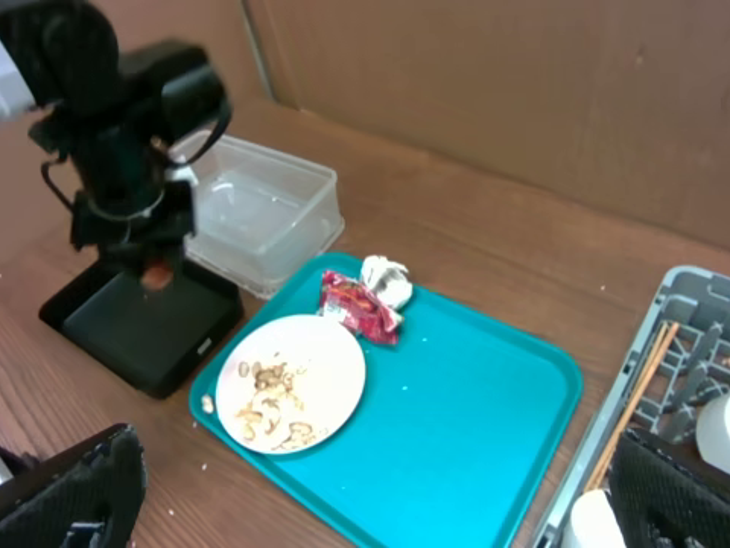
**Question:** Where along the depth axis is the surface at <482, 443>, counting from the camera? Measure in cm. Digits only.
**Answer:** 53.9

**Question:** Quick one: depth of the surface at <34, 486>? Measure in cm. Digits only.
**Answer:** 6.9

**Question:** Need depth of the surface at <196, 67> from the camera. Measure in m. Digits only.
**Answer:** 0.381

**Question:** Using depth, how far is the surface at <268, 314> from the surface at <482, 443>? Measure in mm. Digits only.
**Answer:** 335

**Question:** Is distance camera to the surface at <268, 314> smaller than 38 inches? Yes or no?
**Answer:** Yes

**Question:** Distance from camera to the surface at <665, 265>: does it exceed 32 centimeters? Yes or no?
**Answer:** Yes

